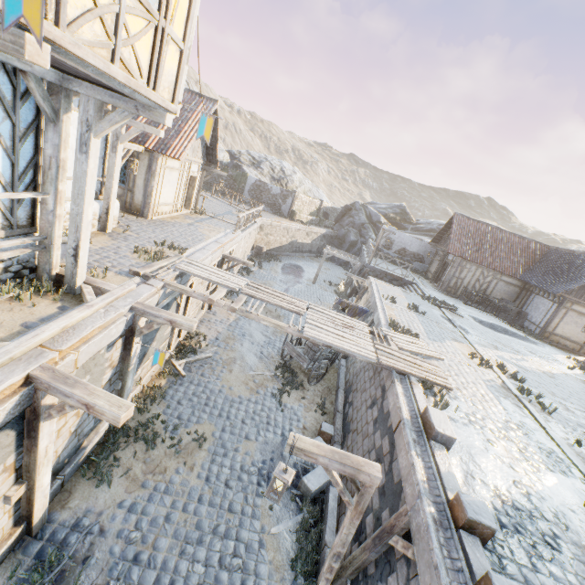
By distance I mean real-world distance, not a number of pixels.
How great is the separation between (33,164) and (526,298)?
27.0 m

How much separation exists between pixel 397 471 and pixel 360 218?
117ft

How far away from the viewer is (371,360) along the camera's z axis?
754 centimetres

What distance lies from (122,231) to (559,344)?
25.2 metres

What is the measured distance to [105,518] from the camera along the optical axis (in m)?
5.60

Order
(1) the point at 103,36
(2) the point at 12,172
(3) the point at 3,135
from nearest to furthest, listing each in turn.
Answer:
1. (1) the point at 103,36
2. (3) the point at 3,135
3. (2) the point at 12,172

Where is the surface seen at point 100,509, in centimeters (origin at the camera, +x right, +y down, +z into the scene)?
(-375, 423, 570)

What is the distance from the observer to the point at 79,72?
4.14 m

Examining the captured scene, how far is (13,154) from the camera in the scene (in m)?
4.98

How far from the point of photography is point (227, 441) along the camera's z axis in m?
8.04

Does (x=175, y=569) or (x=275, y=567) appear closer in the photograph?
(x=175, y=569)

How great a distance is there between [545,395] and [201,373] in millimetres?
11864

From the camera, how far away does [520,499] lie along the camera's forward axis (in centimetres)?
509

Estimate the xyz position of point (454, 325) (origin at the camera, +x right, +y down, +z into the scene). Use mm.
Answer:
(8082, 1662, 14570)

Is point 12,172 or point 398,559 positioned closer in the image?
point 398,559

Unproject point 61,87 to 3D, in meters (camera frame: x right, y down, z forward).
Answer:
(-3.90, -3.47, 4.95)

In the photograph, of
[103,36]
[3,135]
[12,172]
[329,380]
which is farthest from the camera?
[329,380]

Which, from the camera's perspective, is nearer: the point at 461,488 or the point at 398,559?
the point at 398,559

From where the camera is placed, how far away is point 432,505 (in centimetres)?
433

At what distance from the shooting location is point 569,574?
4.07m

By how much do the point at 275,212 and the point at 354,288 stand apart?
1519 cm

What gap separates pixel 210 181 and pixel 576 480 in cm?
3514

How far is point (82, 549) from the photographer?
16.7 ft
